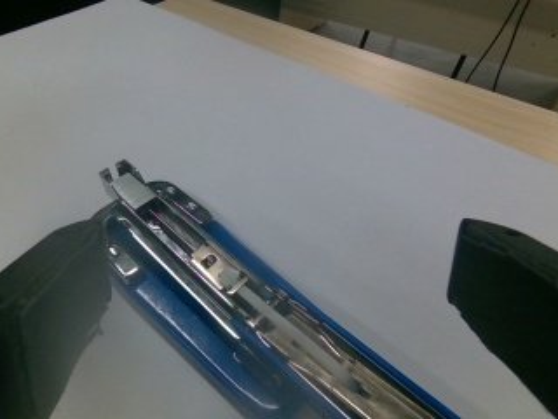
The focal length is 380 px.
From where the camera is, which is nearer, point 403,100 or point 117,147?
point 117,147

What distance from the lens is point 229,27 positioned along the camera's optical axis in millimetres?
435

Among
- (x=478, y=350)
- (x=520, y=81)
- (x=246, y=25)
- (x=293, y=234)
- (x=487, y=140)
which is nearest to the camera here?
(x=478, y=350)

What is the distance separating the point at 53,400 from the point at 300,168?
0.192 meters

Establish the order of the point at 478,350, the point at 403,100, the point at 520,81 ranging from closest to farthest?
1. the point at 478,350
2. the point at 403,100
3. the point at 520,81

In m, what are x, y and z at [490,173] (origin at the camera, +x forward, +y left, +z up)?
(0.236, -0.125, 0.021)

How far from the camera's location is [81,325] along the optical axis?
0.074 m

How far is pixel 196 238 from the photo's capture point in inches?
6.23

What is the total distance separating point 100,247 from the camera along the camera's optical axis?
8.1 cm

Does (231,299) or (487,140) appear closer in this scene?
(231,299)

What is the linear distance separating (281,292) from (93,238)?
0.259 feet

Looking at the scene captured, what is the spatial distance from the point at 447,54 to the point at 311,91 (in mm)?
1196

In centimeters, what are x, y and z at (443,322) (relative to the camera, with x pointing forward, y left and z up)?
(17.0, -7.1, -4.9)

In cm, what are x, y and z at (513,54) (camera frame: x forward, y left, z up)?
(117.7, -68.6, 45.5)

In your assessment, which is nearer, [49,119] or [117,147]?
[117,147]

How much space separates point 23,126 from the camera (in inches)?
10.49

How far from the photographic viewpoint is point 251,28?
0.433 metres

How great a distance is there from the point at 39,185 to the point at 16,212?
2.3 centimetres

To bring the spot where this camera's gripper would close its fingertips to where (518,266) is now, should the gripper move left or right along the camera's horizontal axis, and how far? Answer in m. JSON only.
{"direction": "right", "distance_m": 0.048}

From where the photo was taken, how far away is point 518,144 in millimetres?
291

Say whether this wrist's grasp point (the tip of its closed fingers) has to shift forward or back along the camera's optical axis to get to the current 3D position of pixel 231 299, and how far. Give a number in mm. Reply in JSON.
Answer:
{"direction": "forward", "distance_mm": 27}

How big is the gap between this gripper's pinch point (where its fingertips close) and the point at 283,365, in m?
0.047

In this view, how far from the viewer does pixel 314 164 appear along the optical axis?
23.9 cm

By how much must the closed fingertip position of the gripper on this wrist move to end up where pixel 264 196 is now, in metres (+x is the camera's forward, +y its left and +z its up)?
(0.108, 0.007, 0.014)

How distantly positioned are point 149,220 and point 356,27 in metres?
1.393

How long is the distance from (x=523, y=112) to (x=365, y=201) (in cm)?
19.2

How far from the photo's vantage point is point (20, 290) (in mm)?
58
